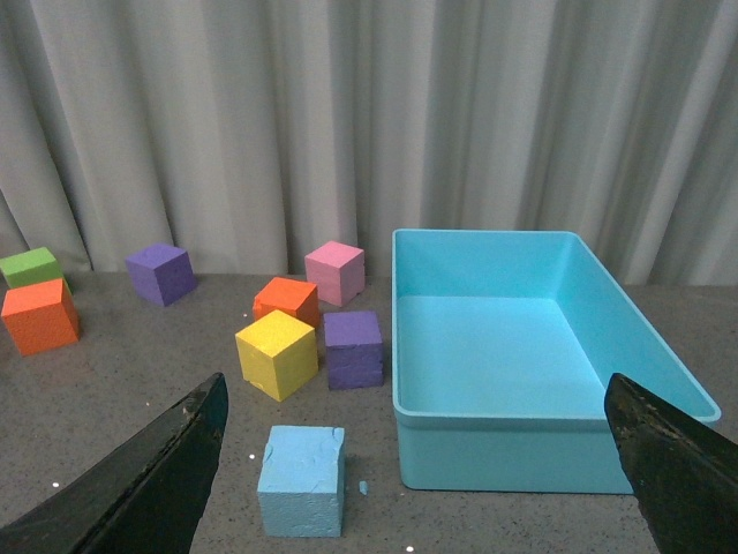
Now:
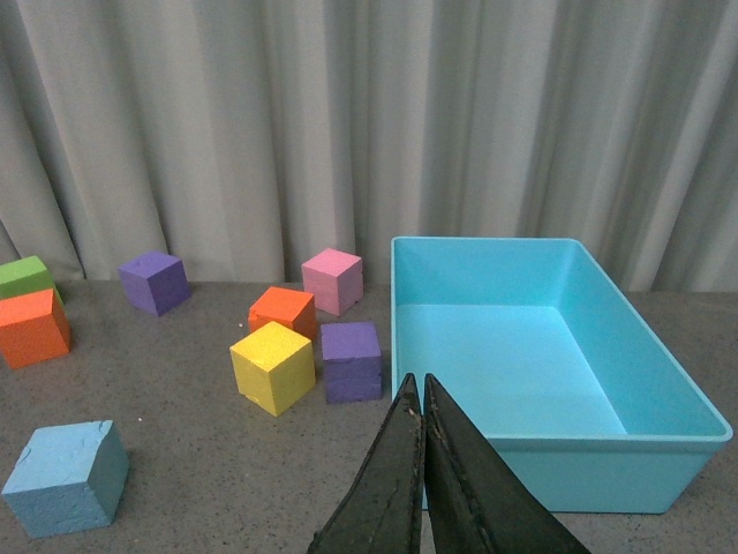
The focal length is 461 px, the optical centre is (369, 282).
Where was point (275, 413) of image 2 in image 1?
[278, 399]
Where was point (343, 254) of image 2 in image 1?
[345, 247]
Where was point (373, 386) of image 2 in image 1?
[374, 372]
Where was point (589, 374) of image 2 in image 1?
[586, 363]
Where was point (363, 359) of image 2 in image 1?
[365, 346]
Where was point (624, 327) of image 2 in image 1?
[619, 316]
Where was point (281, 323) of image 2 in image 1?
[285, 312]
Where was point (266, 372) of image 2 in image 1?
[271, 358]
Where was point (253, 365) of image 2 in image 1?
[257, 351]
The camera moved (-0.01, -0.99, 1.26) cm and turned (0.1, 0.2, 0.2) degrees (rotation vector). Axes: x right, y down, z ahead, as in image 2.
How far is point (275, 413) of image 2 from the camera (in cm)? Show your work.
In image 1: (278, 399)
Lens distortion: small
Corrected for the turn = (278, 399) rotated by (-0.1, -0.2, -0.2) degrees = (277, 400)
Parallax in y = 400 - 413 = -13 px
Pixels from centre = 400 - 282 = 118 px
Depth = (focal length * move down - pixels from centre * move ahead) / parallax = (461 * (-0.99) - 118 * 1.26) / (-13) = (-456.39 - 148.68) / (-13) = -605.07 / (-13) = 46.5 cm
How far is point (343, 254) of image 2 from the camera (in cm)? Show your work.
In image 1: (345, 247)
Lens distortion: small
Corrected for the turn = (345, 247) rotated by (-0.1, -0.2, -0.2) degrees = (343, 248)
Parallax in y = 248 - 254 = -6 px, too small to triangulate
Depth ~ 64.4 cm
